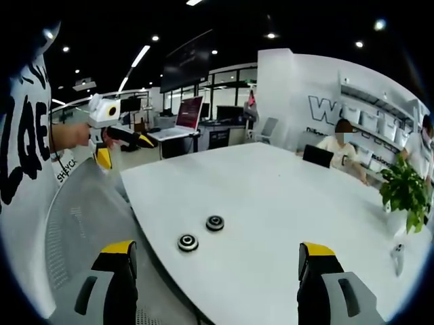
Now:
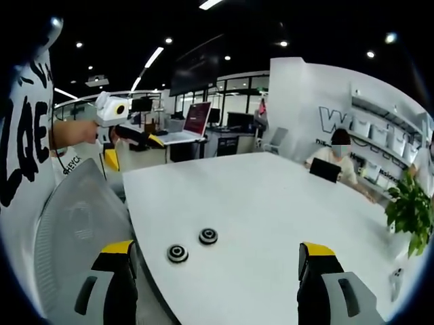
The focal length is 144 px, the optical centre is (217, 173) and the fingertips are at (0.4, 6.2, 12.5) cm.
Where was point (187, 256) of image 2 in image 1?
[198, 244]
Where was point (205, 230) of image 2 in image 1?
[211, 217]
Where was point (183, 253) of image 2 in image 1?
[193, 242]
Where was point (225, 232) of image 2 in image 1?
[230, 219]
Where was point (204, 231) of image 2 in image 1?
[210, 218]
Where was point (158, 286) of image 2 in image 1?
[171, 276]
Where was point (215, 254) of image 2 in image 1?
[224, 240]
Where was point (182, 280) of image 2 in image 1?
[195, 268]
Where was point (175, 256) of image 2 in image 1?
[185, 245]
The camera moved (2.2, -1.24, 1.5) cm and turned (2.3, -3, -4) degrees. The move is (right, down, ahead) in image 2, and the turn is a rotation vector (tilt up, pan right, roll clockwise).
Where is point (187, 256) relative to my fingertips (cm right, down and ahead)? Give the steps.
In image 1: (198, 244)
Lens distortion: too large to triangulate
Estimated depth ~ 25.0 cm
Right of the camera ~ -6.0 cm
Down from the camera ~ 16.7 cm
Offset = (right, down, depth) - fingertips = (-6.0, 16.7, 25.0) - (0.4, 6.2, 12.5) = (-6.4, 10.5, 12.5) cm
Between the fingers? no
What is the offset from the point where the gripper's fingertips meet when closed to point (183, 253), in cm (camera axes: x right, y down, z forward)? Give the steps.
In image 1: (193, 242)
Lens distortion: too large to triangulate
Estimated depth ~ 24.3 cm
Right of the camera ~ -6.7 cm
Down from the camera ~ 15.7 cm
Offset = (right, down, depth) - fingertips = (-6.7, 15.7, 24.3) - (0.4, 6.2, 12.5) = (-7.1, 9.5, 11.8) cm
Between the fingers? no
